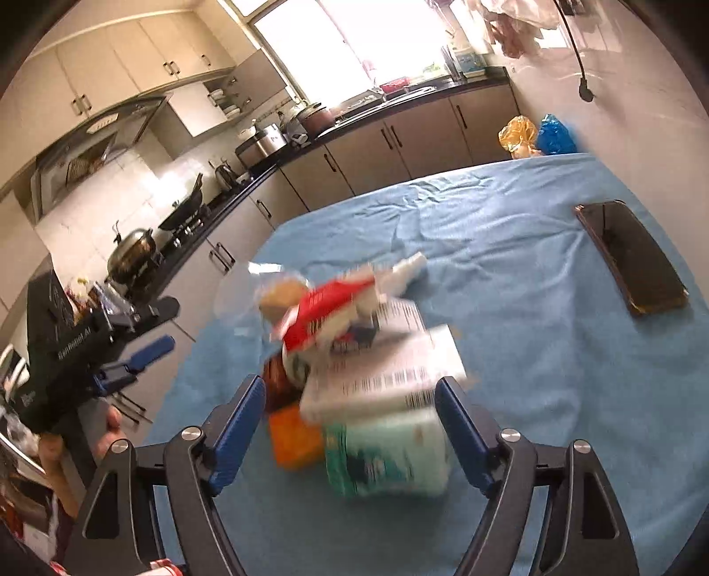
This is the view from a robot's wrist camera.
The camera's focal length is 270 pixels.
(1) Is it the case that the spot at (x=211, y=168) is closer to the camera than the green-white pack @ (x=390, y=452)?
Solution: No.
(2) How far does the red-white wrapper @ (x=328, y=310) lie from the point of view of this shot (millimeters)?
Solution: 184 mm or so.
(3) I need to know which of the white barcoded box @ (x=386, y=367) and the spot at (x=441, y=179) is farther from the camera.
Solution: It's the spot at (x=441, y=179).
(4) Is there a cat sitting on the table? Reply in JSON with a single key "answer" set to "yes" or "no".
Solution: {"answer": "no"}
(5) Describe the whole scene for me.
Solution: This is a kitchen with cabinets and a dark counter along the walls, lit by a bright window. In front is a table covered in blue cloth, with a pile of packaged items in the middle and a phone off to the right. Gripper jaws reach in from the bottom, and a hand holds another gripper at the left.
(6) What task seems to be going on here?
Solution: Picking up packaged items from a pile
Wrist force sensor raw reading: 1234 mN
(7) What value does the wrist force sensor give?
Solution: 1234 mN
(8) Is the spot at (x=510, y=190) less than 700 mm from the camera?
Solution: Yes.
